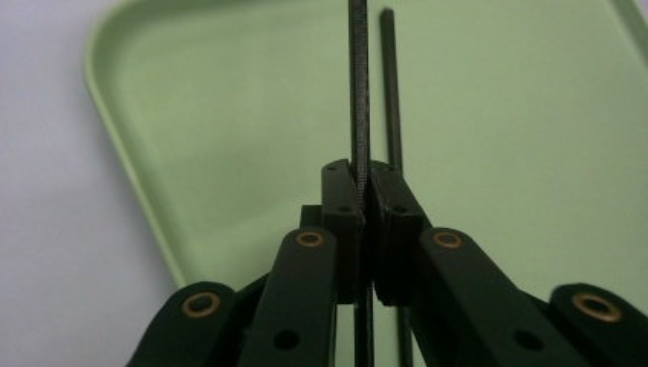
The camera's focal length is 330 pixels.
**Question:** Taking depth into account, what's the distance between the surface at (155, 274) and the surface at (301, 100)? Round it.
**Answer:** 0.09 m.

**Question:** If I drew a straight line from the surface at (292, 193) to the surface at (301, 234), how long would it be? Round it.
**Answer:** 0.06 m.

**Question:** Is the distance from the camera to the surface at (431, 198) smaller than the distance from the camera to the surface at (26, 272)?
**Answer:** No.

